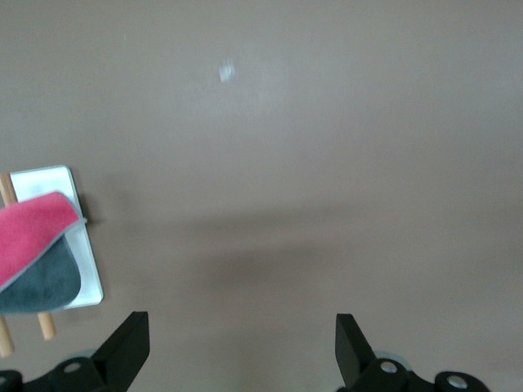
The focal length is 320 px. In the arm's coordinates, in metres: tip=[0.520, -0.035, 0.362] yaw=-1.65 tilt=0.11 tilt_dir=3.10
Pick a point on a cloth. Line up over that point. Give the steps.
Cloth: at (33, 237)
Where the gripper would land: (256, 192)
Gap right in the picture ≈ -0.304 m
Gap up in the picture ≈ -0.037 m
Picture right, in the arm's axes = (cos(yaw), sin(yaw)) = (cos(-1.65), sin(-1.65)) = (-0.079, -0.997)
Picture up, in the arm's axes = (-sin(yaw), cos(yaw)) = (0.997, -0.079)
Move = gap right * picture right + gap up * picture up = -0.304 * (-0.079, -0.997) + (-0.037) * (0.997, -0.079) = (-0.013, 0.306) m
New position = tip + move = (0.520, -0.035) + (-0.013, 0.306) = (0.507, 0.271) m
Length of the move = sqrt((-0.013)^2 + 0.306^2) = 0.306 m
Lined up before the move (within 0.02 m)? 0.306 >= 0.02, so no
